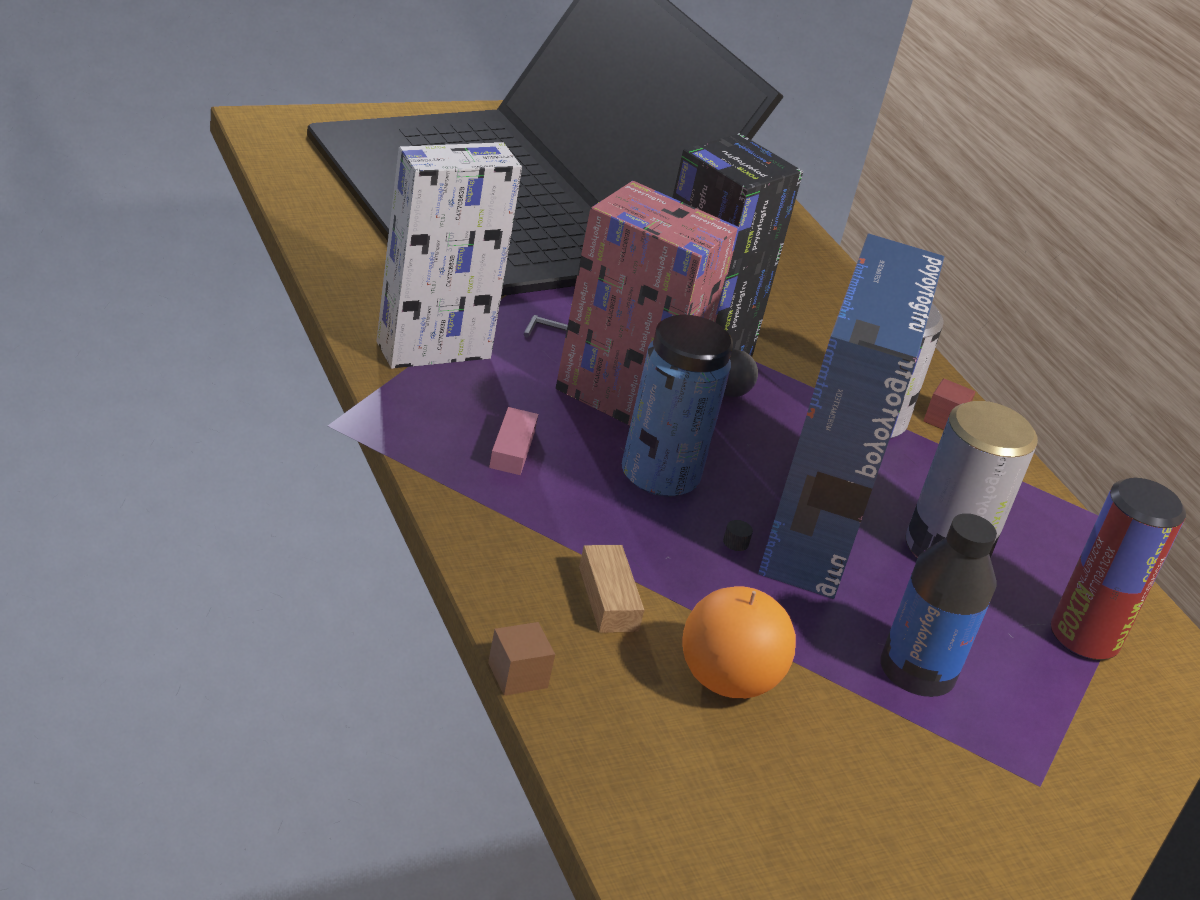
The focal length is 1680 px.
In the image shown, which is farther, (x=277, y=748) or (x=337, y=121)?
(x=277, y=748)

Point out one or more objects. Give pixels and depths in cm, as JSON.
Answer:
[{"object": "block", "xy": [521, 658], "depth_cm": 107.3}, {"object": "box", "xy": [851, 414], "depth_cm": 113.4}]

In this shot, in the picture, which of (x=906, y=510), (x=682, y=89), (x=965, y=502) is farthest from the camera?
(x=682, y=89)

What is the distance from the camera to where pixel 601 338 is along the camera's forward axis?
132.7cm

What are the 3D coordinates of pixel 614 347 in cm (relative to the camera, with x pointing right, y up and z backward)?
(1.1, 8.1, -132.4)

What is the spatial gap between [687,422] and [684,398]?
2.2 cm

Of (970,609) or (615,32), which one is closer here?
(970,609)

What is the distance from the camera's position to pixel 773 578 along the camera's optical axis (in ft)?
4.028

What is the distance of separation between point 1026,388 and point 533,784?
38.37 inches

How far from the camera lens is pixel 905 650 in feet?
3.753

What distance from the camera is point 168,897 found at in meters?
1.905

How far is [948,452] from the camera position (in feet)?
4.009

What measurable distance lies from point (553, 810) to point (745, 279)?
53.0cm

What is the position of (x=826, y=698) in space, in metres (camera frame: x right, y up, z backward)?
(0.154, -0.169, -1.138)

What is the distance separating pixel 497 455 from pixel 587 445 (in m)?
0.086

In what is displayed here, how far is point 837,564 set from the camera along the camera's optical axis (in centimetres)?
120.4

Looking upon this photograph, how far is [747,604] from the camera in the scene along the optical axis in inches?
43.09

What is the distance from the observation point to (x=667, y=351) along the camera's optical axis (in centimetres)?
121.3
